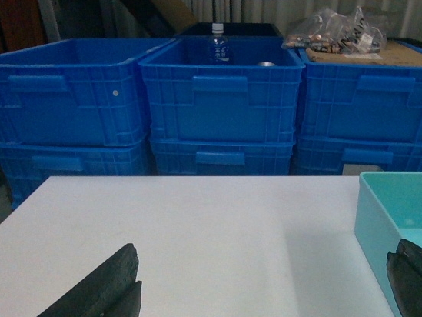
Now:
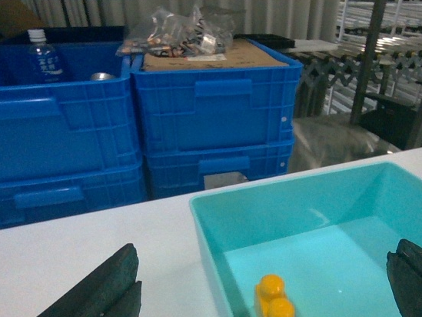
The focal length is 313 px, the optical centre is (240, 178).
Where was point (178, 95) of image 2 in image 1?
[341, 86]
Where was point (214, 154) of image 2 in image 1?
[360, 145]
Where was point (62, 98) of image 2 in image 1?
[251, 79]
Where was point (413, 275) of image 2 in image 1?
on the gripper
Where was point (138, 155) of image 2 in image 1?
[294, 135]
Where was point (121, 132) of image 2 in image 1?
[287, 113]
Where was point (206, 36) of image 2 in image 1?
[364, 35]
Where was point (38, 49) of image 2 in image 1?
[215, 39]
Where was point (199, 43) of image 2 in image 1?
[356, 42]
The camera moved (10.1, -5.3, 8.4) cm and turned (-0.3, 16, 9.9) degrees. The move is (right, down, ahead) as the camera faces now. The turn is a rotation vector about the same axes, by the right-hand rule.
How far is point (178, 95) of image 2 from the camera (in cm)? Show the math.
Match in image 1: (341, 86)
Lens distortion: small
Corrected for the turn = (341, 86) rotated by (0.3, -16, -9.9) degrees = (234, 80)
Parallax in x = 234 − 178 = 56 px
Pixels from centre = 234 − 240 = -6 px
Depth = (focal length × move right − pixels from centre × move ahead) ÷ parallax = (313 × 10.1 − (-6) × 8.4) ÷ 56 = (3161.3 − (-50.4)) ÷ 56 = 3211.7 ÷ 56 = 57.4 cm
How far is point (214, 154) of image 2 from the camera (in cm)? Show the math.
Match in image 1: (360, 145)
Lens distortion: small
Corrected for the turn = (360, 145) rotated by (0.3, -16, -9.9) degrees = (261, 134)
Parallax in x = 261 − 214 = 47 px
Pixels from centre = 261 − 240 = 21 px
Depth = (focal length × move right − pixels from centre × move ahead) ÷ parallax = (313 × 10.1 − 21 × 8.4) ÷ 47 = (3161.3 − 176.4) ÷ 47 = 2984.9 ÷ 47 = 63.5 cm
